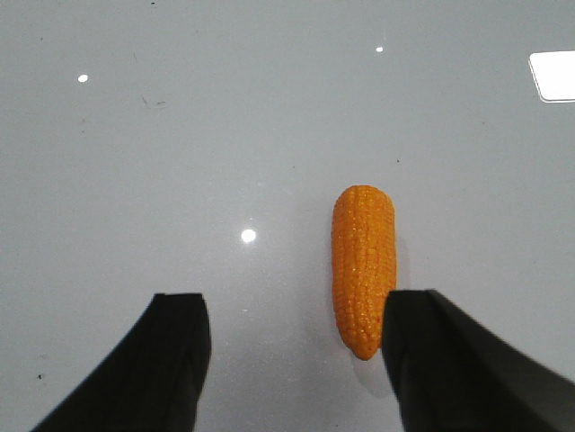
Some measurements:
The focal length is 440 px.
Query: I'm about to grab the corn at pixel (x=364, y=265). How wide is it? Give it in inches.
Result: It measures about 1.8in.
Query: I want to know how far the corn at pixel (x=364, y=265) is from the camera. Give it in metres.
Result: Its depth is about 0.317m.
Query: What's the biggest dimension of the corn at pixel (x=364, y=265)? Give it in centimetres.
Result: 13.0cm.
